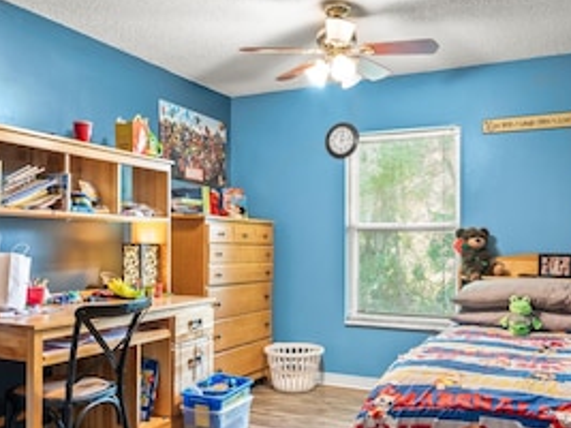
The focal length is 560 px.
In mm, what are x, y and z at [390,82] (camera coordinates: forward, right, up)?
(4670, 853, 1051)

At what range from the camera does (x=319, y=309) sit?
4819 millimetres

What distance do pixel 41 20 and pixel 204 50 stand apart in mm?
1060

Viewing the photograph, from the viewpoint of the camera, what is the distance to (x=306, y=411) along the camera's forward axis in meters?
3.94

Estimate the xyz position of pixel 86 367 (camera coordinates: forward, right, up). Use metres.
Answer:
(3.14, -1.12, -0.87)

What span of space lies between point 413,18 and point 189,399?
2.60 metres

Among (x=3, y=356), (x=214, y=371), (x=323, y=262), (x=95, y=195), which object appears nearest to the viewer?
(x=3, y=356)

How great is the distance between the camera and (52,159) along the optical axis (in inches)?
127

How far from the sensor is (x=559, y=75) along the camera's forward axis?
4121 millimetres

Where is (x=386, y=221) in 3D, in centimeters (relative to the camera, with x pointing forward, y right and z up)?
(468, 83, -8)

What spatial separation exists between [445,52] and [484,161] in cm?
87

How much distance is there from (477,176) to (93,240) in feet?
9.35

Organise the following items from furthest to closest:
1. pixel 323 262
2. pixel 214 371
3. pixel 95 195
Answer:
1. pixel 323 262
2. pixel 214 371
3. pixel 95 195

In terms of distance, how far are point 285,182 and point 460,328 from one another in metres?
2.12

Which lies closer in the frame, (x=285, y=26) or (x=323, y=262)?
(x=285, y=26)

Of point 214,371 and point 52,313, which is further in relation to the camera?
point 214,371

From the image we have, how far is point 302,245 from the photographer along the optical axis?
4948mm

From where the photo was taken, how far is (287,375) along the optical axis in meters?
4.49

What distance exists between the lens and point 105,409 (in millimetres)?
3061

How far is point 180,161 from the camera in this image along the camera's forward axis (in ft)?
15.2

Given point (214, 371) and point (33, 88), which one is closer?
point (33, 88)

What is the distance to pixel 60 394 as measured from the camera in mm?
2527

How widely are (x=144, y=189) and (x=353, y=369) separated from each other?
2267 mm
